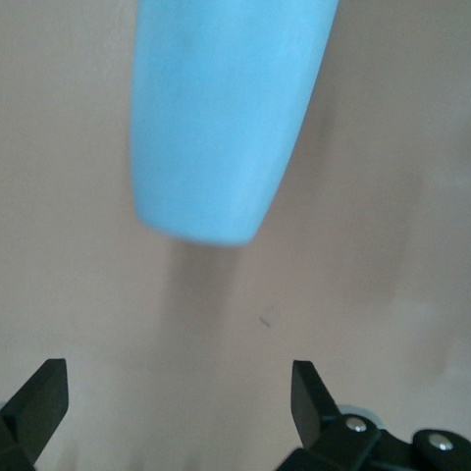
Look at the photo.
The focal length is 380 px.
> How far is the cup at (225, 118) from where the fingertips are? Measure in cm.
12.5 cm
